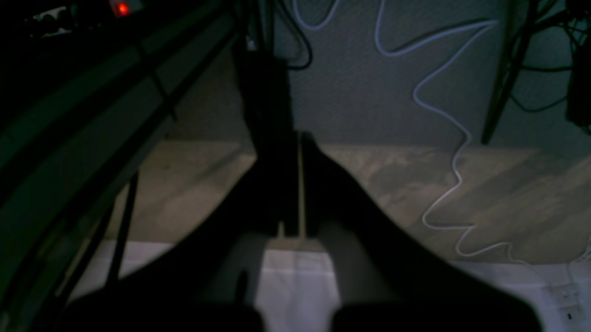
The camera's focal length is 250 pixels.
The scene depth at the spot at <335, 117> is 61.0 cm.
The camera is separated from the spot at <344, 17> by 47.0 cm.
Between the spot at <328, 47> and the spot at <418, 114>, the distance is 26.9 cm.
The spot at <418, 114> is at a depth of 59.7 cm.
Looking through the camera, the spot at <428, 39> is about 49.1 cm away.
In the depth comparison of the spot at <570, 51> and the spot at <410, 189>, the closer one is the spot at <570, 51>.
